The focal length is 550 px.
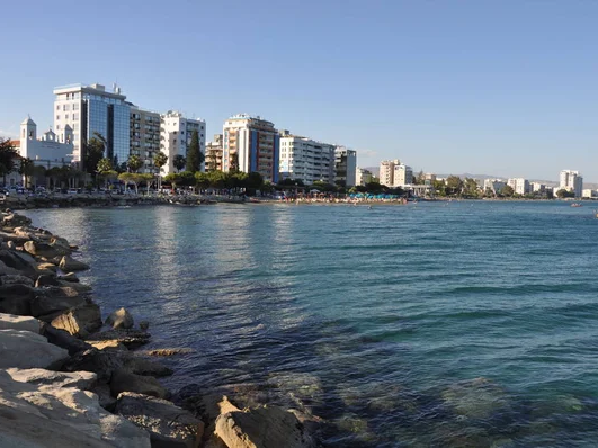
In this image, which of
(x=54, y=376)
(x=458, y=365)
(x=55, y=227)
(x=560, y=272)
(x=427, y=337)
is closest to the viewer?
(x=54, y=376)

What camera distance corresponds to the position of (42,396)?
6.86 meters

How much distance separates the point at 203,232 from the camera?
156 feet

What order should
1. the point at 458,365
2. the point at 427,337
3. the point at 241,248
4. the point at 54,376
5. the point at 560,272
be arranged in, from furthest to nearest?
1. the point at 241,248
2. the point at 560,272
3. the point at 427,337
4. the point at 458,365
5. the point at 54,376

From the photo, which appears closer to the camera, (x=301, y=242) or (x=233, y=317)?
(x=233, y=317)

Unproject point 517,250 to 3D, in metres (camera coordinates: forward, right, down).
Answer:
(36.62, 14.77, 1.79)

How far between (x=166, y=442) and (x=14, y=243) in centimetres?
2266

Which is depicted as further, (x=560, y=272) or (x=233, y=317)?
(x=560, y=272)

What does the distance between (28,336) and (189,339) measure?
16.0 feet

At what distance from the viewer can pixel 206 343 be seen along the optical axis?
525 inches

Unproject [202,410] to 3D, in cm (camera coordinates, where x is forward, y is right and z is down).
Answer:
(901, -159, 307)

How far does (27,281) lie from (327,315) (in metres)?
8.84

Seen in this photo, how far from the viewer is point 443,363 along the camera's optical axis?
12031 millimetres

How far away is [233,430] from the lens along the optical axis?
281 inches

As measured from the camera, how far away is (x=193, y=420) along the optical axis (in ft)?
25.7

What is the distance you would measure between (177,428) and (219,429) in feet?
1.94

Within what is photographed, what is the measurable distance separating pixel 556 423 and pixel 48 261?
21.7m

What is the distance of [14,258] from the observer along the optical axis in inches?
764

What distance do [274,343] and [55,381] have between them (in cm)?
640

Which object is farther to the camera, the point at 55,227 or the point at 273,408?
the point at 55,227

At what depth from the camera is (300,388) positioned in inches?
409

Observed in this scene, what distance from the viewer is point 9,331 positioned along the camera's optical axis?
9.27 meters

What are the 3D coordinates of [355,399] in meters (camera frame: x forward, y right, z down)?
(9.94, 1.03, 3.20)
